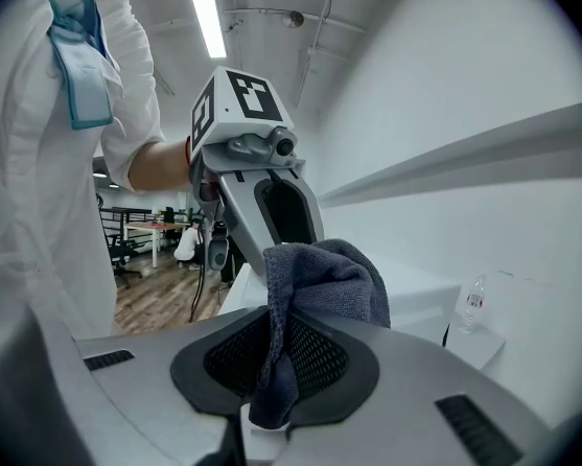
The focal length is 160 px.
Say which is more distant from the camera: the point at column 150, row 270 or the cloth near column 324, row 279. point at column 150, row 270
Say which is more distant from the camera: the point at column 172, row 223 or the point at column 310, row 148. point at column 172, row 223
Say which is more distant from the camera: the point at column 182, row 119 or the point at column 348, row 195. point at column 182, row 119
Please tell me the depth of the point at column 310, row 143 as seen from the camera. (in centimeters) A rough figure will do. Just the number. 243
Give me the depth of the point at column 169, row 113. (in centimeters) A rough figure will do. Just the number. 190
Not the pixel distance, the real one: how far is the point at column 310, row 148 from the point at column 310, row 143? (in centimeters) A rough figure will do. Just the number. 10
